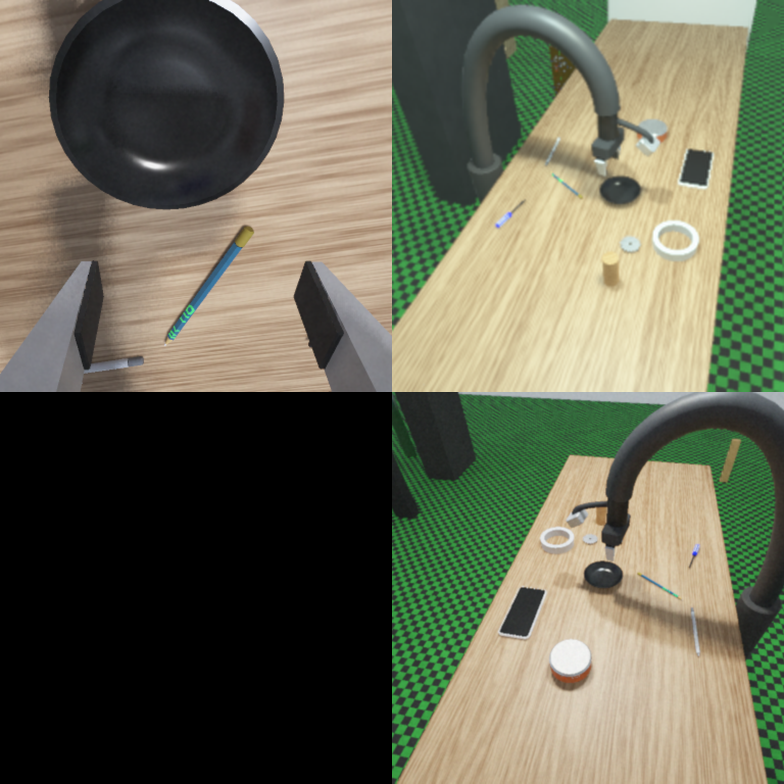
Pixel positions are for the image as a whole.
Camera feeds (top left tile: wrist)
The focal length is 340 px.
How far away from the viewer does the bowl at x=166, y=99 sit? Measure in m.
0.161 m
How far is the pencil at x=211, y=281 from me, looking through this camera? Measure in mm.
235 mm
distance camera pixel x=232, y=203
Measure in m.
0.205 m
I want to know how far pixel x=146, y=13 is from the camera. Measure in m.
0.133 m
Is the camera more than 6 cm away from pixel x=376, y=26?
Yes
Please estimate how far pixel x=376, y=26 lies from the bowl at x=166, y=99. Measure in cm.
9.7 cm
